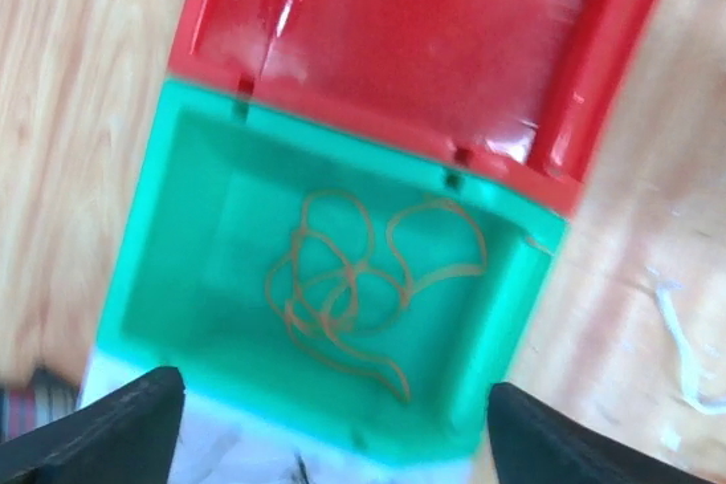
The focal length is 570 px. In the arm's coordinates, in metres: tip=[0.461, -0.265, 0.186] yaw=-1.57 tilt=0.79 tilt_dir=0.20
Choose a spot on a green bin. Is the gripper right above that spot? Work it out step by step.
Green bin: at (186, 223)
Where the gripper would land: (396, 320)
Error right in the image: about -0.096 m
Error up in the image: about 0.048 m
Image right, in the arm's axes = (cos(yaw), sin(yaw)) = (cos(-1.57), sin(-1.57)) = (0.001, -1.000)
Image up, in the arm's axes = (-sin(yaw), cos(yaw)) = (1.000, 0.001)
Move = error right * image right + error up * image up = -0.096 * (0.001, -1.000) + 0.048 * (1.000, 0.001) = (0.048, 0.096) m
Goal = tip + move = (0.461, -0.265) + (0.048, 0.096) = (0.509, -0.169) m
Distance to move = sqrt(0.048^2 + 0.096^2) = 0.107 m
Lined up (within 0.02 m)? 0.107 >= 0.02, so no
